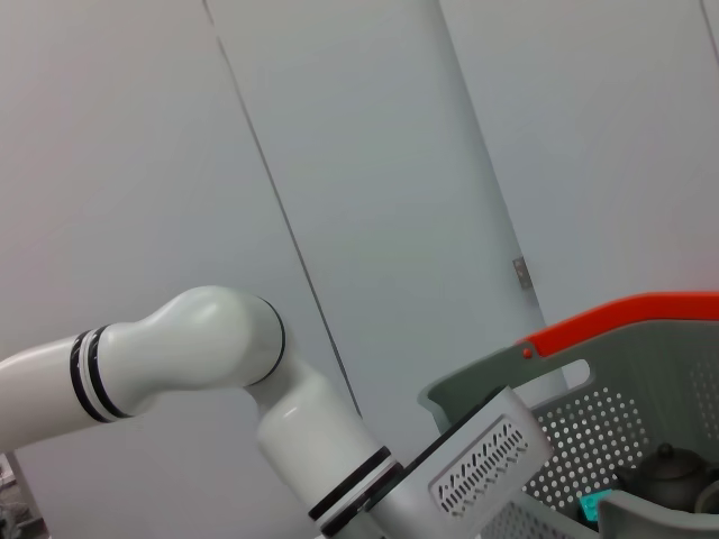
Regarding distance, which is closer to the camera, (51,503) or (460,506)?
(460,506)

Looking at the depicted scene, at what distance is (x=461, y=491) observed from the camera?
13.84 inches

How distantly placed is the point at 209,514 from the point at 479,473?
565 millimetres

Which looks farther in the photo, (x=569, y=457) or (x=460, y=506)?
(x=569, y=457)

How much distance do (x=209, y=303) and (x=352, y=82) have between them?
1.649ft

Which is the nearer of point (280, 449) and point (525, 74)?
point (280, 449)

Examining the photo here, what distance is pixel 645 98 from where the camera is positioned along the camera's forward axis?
1.860 feet

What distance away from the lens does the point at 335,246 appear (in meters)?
0.817

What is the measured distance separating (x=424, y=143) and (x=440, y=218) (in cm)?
9.3

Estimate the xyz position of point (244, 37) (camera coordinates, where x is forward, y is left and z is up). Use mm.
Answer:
(771, 137, 266)

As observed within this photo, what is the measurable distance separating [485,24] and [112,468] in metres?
0.654

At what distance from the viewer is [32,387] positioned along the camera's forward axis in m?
0.381

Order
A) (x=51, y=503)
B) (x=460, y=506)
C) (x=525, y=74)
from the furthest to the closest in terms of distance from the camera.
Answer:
(x=51, y=503) → (x=525, y=74) → (x=460, y=506)

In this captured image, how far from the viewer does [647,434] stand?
2.078 ft

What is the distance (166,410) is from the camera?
807 millimetres

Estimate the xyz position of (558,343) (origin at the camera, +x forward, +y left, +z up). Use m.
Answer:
(0.617, -0.174, -0.063)

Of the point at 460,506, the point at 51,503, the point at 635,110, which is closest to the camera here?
the point at 460,506

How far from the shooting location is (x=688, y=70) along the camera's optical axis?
1.703ft

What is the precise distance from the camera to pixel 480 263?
2.786 feet

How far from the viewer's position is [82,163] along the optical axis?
0.759m

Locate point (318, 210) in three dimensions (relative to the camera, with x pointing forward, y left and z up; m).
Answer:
(0.809, 0.057, 0.076)

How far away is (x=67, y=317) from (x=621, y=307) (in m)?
0.590

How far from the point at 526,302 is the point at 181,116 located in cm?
47.3
